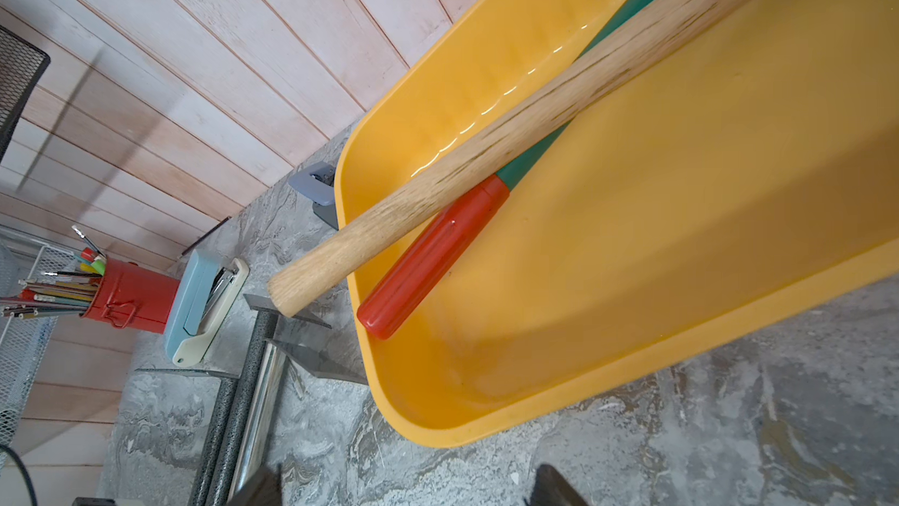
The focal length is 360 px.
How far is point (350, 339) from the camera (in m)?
0.34
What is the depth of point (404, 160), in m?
0.33
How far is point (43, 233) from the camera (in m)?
0.67
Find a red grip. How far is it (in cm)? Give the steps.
Location: (425, 261)
Edges: (367, 329), (498, 178)
Size in pixels = sqrt((498 - 367)**2 + (329 - 178)**2) = 200 px
Real size ~ 11.1 cm
Depth = focal length * real size / size in pixels = 360 * 11.1 / 200 = 20.0 cm
